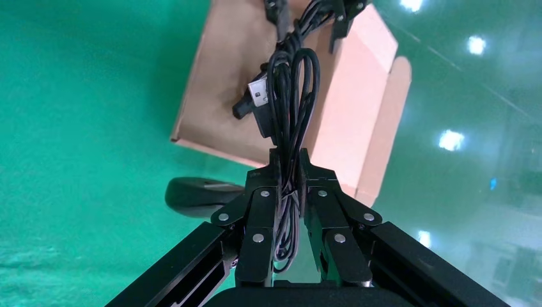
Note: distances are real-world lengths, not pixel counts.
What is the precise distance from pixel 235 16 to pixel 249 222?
1.170ft

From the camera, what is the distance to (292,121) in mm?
141

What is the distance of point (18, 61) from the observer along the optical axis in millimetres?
280

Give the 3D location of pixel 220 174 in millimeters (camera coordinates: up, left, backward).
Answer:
(-25, 74, -392)

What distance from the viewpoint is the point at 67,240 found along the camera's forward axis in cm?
31.4

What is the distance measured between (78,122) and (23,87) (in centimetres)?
5.7

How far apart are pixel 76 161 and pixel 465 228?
2.765 ft

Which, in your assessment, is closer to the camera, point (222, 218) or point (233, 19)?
point (222, 218)

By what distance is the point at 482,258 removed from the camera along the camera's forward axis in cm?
77.2

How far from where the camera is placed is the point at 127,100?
329 millimetres

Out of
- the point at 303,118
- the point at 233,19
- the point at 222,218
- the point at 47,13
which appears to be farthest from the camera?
the point at 233,19

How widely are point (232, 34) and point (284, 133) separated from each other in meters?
0.29

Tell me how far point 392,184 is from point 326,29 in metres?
0.33

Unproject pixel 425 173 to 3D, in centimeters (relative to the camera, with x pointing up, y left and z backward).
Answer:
(-3.8, -33.7, -61.0)

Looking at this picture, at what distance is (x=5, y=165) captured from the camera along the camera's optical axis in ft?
0.93

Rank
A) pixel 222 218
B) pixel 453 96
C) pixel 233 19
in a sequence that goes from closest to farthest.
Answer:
pixel 222 218 < pixel 233 19 < pixel 453 96

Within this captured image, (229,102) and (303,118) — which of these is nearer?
(303,118)

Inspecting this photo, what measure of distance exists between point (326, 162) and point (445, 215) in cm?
40.6

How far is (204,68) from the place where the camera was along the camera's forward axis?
0.37 meters

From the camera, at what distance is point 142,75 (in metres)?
0.33

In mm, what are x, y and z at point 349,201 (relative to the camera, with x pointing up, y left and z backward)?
(-18, -30, -109)

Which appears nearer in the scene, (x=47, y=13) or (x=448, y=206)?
(x=47, y=13)

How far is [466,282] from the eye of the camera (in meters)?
0.07
